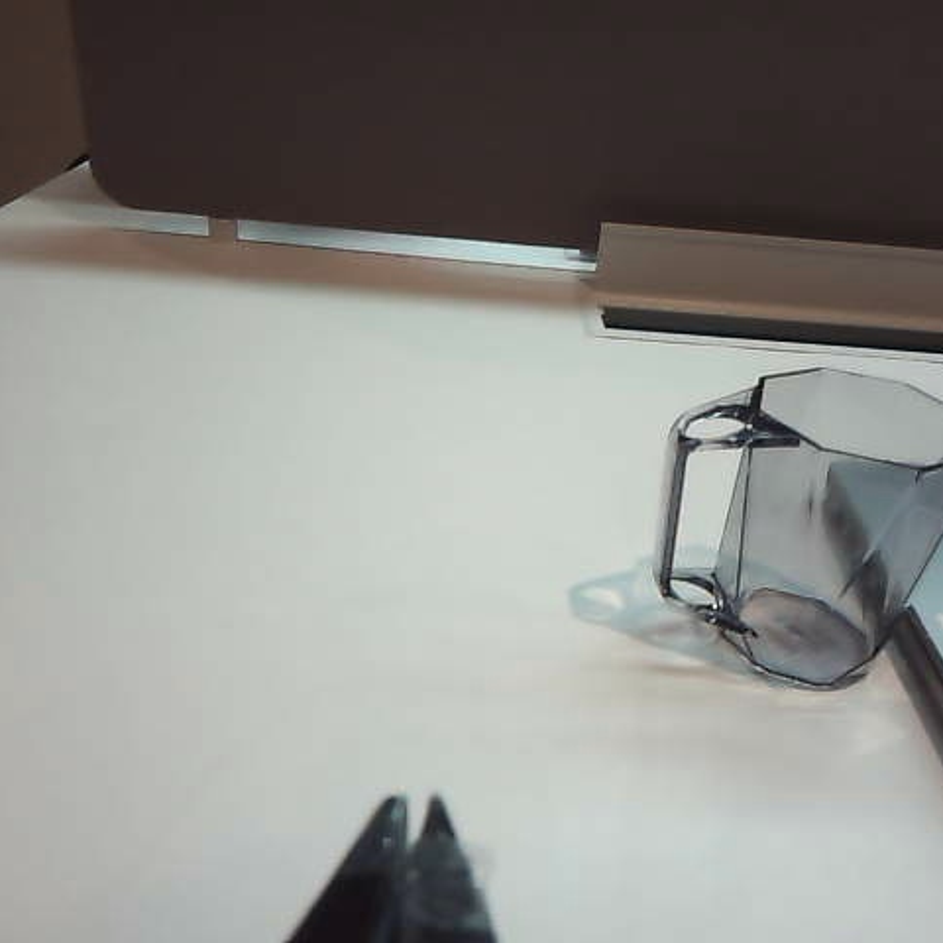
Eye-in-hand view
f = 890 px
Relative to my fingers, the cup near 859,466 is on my right.
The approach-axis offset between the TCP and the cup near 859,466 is 19.1 cm.
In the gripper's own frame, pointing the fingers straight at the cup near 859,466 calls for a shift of 12.3 cm right and 5.9 cm down.
